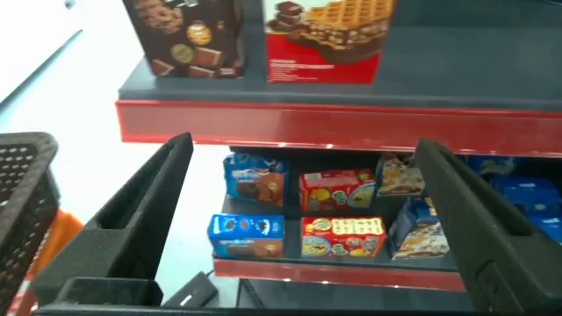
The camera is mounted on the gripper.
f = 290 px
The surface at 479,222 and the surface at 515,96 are 6.6 in apart.
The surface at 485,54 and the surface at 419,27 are 2.5 in apart.
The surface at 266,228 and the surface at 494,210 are 15.6 in apart.
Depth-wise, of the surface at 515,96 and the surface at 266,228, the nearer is the surface at 515,96.
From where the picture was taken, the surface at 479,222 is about 3.3 in away.
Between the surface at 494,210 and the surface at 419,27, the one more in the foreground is the surface at 494,210.
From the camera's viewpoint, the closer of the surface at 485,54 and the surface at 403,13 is the surface at 485,54.
